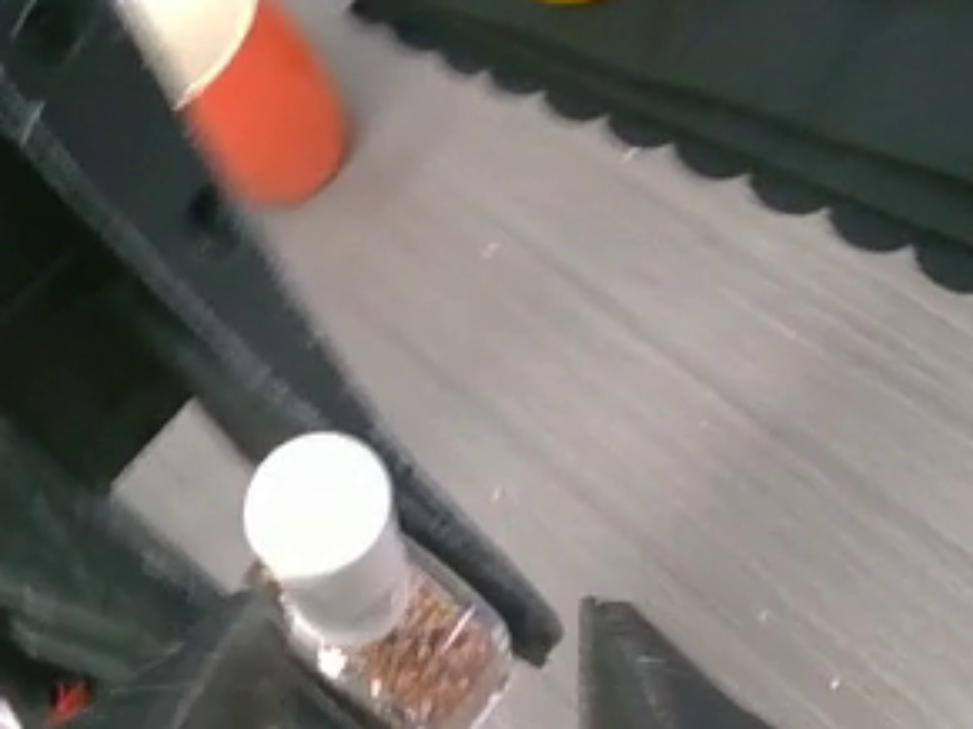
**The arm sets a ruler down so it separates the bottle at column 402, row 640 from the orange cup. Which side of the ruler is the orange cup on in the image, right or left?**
left

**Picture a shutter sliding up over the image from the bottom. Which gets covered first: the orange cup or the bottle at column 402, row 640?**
the bottle

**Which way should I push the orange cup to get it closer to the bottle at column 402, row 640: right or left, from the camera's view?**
right

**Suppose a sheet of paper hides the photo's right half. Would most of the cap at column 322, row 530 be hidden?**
no

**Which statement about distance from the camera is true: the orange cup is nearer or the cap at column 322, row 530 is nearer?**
the cap is nearer

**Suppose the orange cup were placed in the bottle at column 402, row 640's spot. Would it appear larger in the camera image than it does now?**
yes

